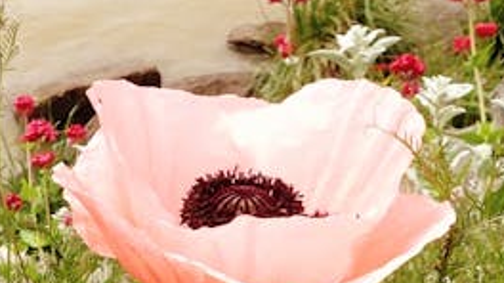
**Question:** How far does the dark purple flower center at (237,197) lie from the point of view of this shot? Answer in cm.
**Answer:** 69.6 centimetres

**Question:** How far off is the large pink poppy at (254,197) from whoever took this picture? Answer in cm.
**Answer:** 69.7 centimetres

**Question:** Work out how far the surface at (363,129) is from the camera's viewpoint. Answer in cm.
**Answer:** 70.7 centimetres

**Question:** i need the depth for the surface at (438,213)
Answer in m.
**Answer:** 0.658 metres

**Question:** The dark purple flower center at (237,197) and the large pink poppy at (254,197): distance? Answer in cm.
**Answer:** 0.6 centimetres

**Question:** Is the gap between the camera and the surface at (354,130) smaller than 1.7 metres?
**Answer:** Yes

